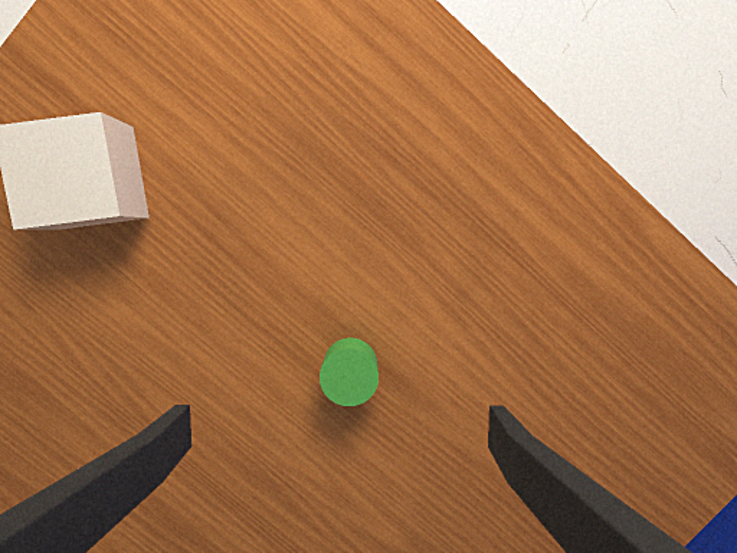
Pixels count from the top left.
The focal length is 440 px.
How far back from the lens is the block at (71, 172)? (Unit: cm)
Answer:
Roughly 19.6 cm.
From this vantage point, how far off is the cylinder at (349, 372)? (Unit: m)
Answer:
0.212 m, roughly.
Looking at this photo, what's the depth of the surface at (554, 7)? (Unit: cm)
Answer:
Maybe 21.9 cm.
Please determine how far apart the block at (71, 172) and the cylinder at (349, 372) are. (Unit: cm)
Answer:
I'd say 15.5 cm.
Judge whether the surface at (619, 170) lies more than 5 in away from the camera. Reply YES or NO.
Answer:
YES.
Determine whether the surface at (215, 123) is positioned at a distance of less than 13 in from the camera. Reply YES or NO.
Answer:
YES.
